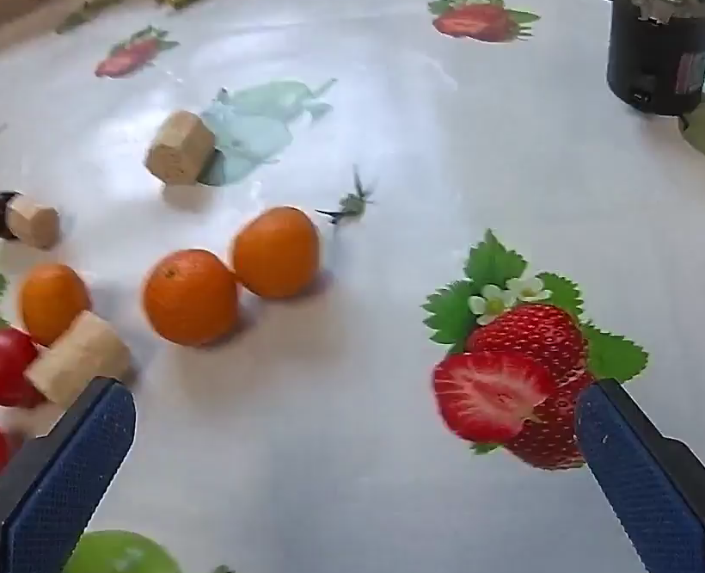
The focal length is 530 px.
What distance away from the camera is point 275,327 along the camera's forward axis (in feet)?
0.652

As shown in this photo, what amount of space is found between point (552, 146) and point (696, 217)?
78 mm

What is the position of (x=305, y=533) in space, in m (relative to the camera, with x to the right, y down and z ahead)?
(-0.014, 0.077, 0.151)

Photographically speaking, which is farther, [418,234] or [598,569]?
[418,234]

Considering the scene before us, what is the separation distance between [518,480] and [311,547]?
0.217ft

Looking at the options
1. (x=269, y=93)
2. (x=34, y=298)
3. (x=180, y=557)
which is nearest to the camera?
(x=180, y=557)

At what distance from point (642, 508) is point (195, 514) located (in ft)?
0.443

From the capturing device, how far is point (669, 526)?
0.068 meters

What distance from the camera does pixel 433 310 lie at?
193mm

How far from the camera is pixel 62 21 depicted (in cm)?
48.1

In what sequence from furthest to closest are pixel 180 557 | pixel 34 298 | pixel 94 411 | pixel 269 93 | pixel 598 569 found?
pixel 269 93 → pixel 34 298 → pixel 180 557 → pixel 598 569 → pixel 94 411

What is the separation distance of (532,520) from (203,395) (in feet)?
0.393

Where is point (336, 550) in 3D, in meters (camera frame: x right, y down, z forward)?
(-0.005, 0.080, 0.147)

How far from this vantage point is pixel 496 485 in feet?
0.496

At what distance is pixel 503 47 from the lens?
294mm

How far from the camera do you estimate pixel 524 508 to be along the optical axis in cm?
14.5

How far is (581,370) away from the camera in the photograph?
0.168 m

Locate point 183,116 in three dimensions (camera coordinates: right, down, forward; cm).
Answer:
(-8.8, -8.6, 25.4)

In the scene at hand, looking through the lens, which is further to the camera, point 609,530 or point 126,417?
point 609,530

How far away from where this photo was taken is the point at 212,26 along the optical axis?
377 mm

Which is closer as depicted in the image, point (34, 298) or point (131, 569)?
point (131, 569)

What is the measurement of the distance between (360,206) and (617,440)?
16.1 centimetres

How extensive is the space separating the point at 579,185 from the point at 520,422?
4.48 inches
